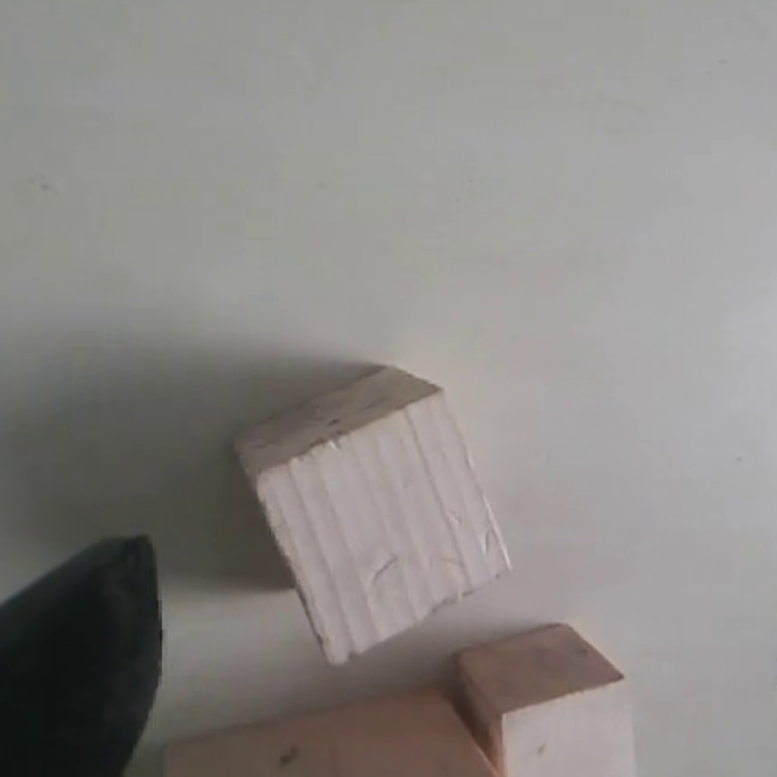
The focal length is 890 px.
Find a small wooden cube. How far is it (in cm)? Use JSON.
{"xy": [548, 706], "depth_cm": 24.5}
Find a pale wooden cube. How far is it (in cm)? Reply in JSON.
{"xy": [383, 524], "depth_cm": 21.1}
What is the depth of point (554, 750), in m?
0.246
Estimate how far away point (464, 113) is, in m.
0.256
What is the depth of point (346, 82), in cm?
24.4
